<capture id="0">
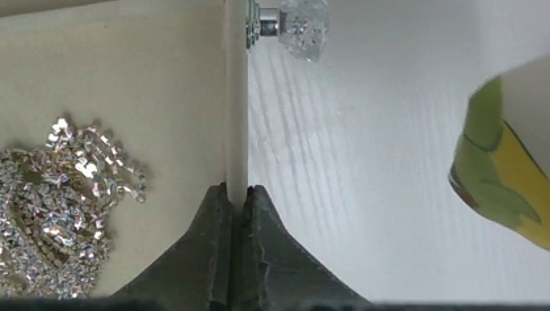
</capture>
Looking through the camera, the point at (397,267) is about 274 mm away.
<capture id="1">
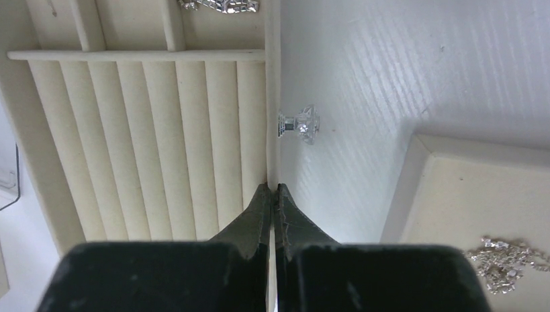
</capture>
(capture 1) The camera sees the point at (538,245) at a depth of 178 mm.
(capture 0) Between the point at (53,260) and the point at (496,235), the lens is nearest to the point at (53,260).
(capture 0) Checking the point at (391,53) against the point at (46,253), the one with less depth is the point at (46,253).
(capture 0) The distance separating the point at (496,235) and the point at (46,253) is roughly 210 mm.
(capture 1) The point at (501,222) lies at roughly 176 mm from the camera.
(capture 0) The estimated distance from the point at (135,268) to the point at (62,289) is 22 mm.
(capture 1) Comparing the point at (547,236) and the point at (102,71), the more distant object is the point at (547,236).
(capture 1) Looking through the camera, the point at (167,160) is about 158 mm away.
